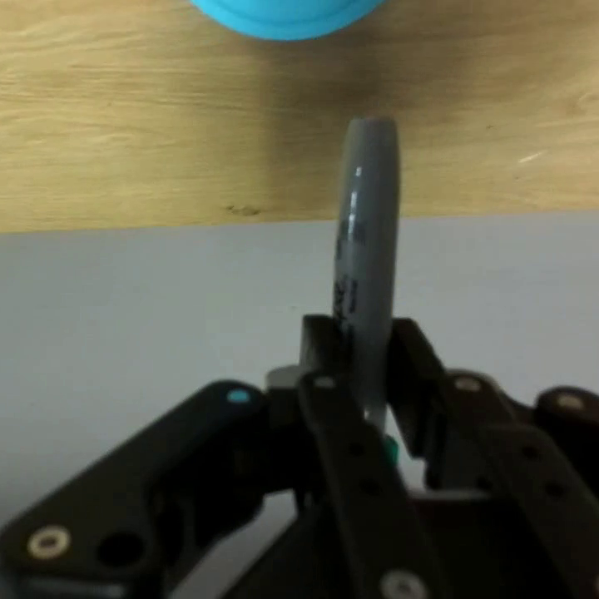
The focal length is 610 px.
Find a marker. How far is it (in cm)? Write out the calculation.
Position in the image: (368, 209)
Opposite edges: (335, 272), (394, 275)
Span in the image = √((394 - 335)² + (275 - 272)²) = 59 px
Actual span ≈ 1.5 cm
Distance from the camera = focal length × actual span / span in the image = 610 × 1.5 / 59 = 15.5 cm
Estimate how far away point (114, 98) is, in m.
0.367
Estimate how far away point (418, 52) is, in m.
0.336
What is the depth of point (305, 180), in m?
0.414
